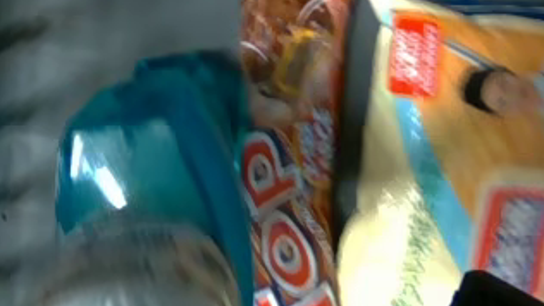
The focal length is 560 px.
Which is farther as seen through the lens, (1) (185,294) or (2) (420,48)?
(2) (420,48)

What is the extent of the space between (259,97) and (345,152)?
4.7 centimetres

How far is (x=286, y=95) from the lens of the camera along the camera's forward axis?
8.35 inches

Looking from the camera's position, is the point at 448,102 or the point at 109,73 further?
the point at 109,73

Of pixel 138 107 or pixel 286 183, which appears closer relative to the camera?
pixel 138 107

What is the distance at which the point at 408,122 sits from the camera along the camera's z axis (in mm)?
205

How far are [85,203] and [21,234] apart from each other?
0.160 metres

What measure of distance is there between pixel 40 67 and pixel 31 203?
0.197 ft

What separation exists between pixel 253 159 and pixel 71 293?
0.147 metres

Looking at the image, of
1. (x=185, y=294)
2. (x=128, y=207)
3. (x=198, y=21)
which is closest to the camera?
(x=185, y=294)

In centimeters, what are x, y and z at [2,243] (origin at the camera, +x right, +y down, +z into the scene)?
(-11.9, 4.0, 23.5)

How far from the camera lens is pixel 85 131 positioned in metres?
0.099

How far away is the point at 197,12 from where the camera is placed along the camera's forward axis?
22.5cm

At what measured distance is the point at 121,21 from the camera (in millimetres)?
222

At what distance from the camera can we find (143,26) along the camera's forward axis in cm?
22.4

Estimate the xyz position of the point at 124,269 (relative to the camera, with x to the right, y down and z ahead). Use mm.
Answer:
(-19, 15, 70)

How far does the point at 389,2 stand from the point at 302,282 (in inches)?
4.25

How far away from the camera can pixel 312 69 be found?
0.698ft

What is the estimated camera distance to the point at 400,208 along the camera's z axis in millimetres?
210

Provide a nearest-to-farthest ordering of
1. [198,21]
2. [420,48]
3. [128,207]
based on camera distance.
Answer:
[128,207], [420,48], [198,21]

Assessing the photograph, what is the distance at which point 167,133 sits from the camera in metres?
0.100

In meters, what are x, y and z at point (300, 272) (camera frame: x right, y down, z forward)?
(0.009, 0.044, 0.217)

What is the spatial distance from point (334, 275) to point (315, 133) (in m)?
0.054
